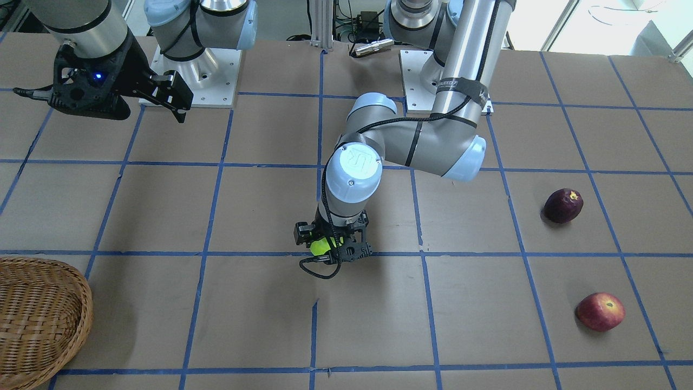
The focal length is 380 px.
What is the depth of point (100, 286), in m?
0.797
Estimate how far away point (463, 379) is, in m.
0.740
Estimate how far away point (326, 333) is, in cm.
76.8
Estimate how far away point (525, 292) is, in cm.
82.9
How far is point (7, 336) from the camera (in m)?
0.718
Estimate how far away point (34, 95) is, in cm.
43.6
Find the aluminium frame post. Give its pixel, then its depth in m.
(321, 10), 1.082 m
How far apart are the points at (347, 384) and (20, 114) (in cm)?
108.4
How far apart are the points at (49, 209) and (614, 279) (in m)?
1.309
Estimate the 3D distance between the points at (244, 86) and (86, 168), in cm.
45.9
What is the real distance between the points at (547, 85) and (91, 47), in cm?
117.3
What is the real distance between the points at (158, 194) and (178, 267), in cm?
20.0
